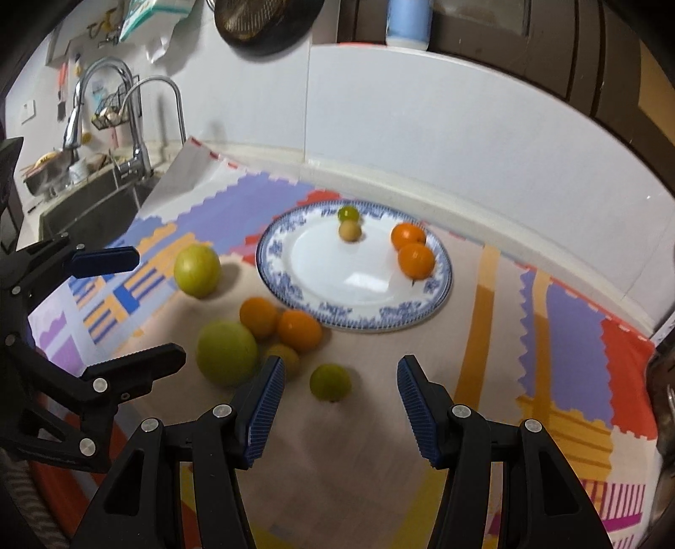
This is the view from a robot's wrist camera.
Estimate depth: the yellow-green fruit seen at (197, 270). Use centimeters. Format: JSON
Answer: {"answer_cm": 21.0}
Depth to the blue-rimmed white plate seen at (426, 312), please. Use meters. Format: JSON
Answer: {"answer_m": 0.229}
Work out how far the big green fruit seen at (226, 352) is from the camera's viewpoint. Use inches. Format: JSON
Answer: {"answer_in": 6.2}
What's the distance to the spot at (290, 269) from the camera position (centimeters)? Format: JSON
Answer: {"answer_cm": 26.6}
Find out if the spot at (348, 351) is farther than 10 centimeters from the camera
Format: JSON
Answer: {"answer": true}
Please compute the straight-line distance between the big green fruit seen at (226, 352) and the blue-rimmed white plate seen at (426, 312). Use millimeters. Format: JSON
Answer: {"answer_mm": 171}
